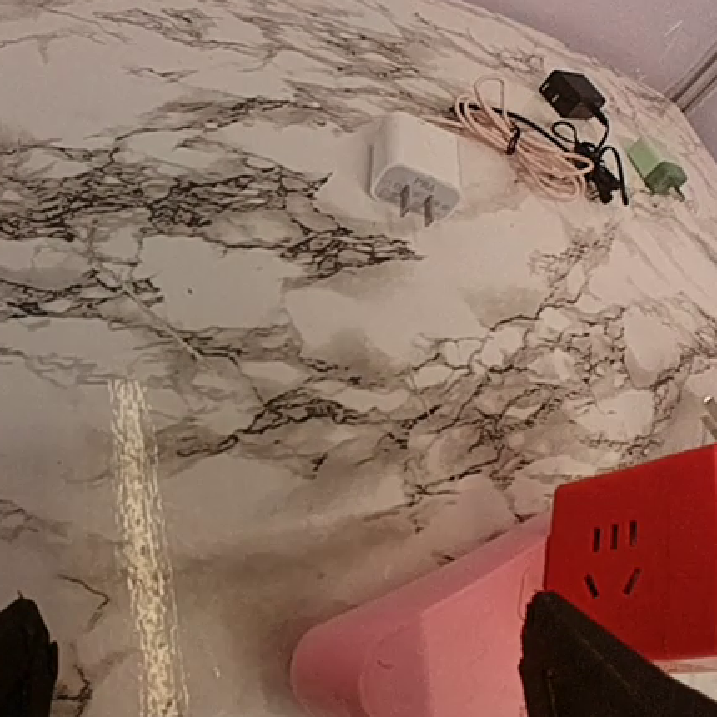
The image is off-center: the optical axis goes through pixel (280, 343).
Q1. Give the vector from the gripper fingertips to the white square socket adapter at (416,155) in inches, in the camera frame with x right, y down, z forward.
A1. (2.4, -5.5, 6.0)

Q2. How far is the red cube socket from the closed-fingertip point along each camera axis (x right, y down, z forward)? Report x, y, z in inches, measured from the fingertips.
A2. (4.0, 0.0, 1.1)

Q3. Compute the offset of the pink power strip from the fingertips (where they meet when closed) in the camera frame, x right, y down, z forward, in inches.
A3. (1.4, 1.0, 1.1)

